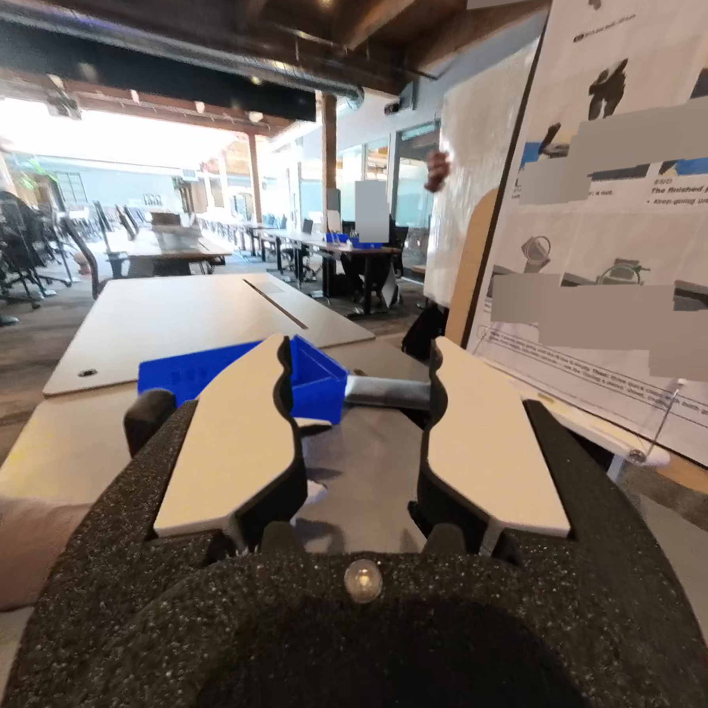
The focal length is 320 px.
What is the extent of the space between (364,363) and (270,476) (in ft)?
2.38

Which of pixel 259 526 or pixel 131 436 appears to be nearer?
pixel 259 526

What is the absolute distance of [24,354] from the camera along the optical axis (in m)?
2.61

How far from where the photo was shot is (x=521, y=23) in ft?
11.62

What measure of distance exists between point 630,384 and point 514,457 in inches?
11.68

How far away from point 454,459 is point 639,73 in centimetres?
38.5

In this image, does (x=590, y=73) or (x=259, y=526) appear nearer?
(x=259, y=526)

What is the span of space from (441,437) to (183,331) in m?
1.03

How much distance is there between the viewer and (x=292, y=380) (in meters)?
0.69

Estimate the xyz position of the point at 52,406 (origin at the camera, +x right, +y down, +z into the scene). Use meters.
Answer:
(-0.547, 0.097, 0.594)

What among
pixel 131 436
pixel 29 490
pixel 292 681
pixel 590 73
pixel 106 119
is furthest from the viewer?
pixel 106 119

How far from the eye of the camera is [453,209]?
0.70m

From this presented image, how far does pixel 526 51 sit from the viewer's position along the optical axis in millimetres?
516

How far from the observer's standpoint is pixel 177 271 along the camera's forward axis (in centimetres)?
277.9

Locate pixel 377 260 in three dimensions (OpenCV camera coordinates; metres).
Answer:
(0.277, -1.074, 3.726)

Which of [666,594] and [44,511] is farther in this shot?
[44,511]

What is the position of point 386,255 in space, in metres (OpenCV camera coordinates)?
(0.384, -1.128, 3.693)

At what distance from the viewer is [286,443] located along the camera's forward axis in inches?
3.01

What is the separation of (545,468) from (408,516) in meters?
0.36

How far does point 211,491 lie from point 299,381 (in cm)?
62.9

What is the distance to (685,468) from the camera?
0.25 metres

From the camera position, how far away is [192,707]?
3.7 centimetres

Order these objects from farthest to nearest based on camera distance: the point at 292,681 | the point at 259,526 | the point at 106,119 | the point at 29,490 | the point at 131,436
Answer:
the point at 106,119
the point at 29,490
the point at 131,436
the point at 259,526
the point at 292,681
